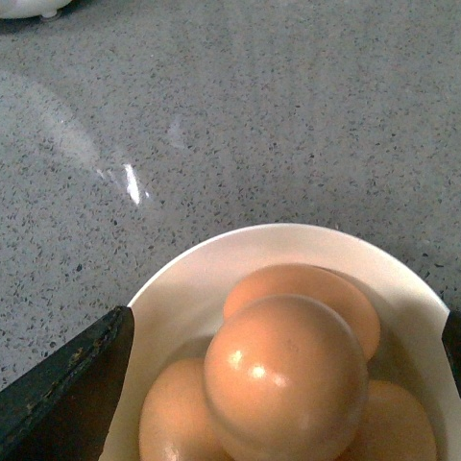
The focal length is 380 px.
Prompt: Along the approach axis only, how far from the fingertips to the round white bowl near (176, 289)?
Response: Approximately 3.4 cm

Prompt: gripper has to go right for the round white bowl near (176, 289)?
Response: No

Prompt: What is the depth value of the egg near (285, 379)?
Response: Approximately 8.3 cm

